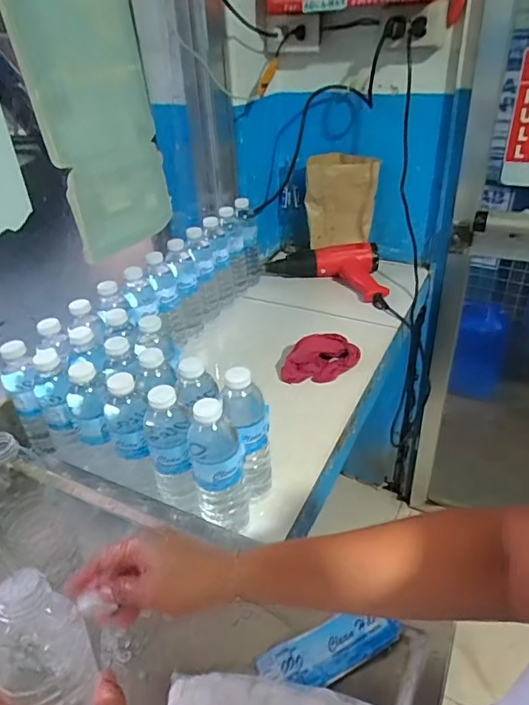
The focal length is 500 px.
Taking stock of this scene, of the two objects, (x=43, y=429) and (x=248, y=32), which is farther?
(x=248, y=32)

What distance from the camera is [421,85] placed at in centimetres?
109.1

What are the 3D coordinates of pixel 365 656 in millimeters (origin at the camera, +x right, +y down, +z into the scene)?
(98, 293, 479)

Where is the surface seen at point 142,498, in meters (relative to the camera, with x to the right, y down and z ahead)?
(-0.160, 0.192, 0.652)

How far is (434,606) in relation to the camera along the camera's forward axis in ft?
1.24

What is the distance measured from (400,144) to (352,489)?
3.554 feet

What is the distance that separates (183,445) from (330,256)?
0.73 meters

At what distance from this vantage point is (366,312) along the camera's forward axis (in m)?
1.06

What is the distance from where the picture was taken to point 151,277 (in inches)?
37.27

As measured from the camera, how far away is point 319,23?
102.2cm

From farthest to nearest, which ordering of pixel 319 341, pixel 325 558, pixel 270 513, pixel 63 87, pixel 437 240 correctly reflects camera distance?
pixel 437 240 → pixel 319 341 → pixel 63 87 → pixel 270 513 → pixel 325 558

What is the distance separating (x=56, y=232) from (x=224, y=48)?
0.58 meters

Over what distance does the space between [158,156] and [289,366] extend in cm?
45.3

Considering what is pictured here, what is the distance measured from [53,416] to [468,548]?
1.735ft

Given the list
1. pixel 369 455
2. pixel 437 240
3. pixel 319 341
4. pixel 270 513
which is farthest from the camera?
pixel 369 455

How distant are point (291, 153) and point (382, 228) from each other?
0.28 m

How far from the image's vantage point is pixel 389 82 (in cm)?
104.9

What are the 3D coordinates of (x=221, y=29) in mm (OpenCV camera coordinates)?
(-86, -643, 989)

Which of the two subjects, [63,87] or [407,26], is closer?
[63,87]

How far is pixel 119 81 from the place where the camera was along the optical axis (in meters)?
0.79

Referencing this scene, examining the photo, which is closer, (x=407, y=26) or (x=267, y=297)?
(x=407, y=26)

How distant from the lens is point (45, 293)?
2.433 ft

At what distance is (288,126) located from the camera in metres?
1.16
